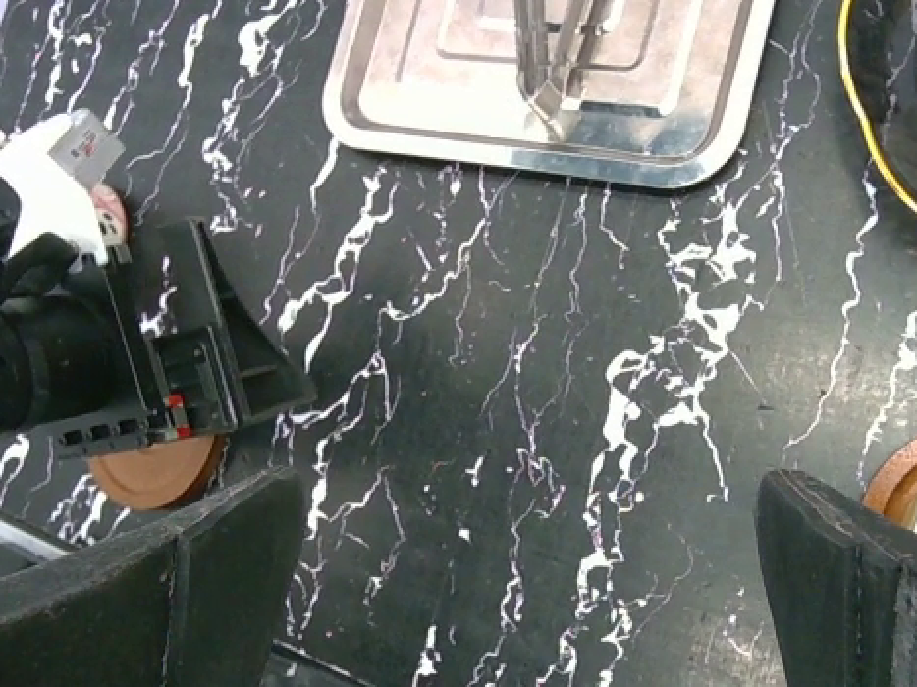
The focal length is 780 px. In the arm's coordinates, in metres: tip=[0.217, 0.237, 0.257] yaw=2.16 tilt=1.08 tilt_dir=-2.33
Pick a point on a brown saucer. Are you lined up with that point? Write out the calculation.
Brown saucer: pixel (161, 475)
Spot straight below the gripper: (729, 505)
Gap right in the picture ~ -0.345 m
Gap up in the picture ~ 0.019 m
Picture right, in the arm's axes = (cos(yaw), sin(yaw)) = (cos(2.16), sin(2.16)) = (-0.556, 0.831)
Picture up, in the arm's axes = (-sin(yaw), cos(yaw)) = (-0.831, -0.556)
Move = gap right * picture right + gap up * picture up = -0.345 * (-0.556, 0.831) + 0.019 * (-0.831, -0.556) = (0.176, -0.297) m
Goal = tip + move = (0.217, 0.237) + (0.176, -0.297) = (0.393, -0.060) m
Length of the move = sqrt(0.176**2 + (-0.297)**2) = 0.345 m
Lined up (within 0.02 m)? 0.345 >= 0.02, so no
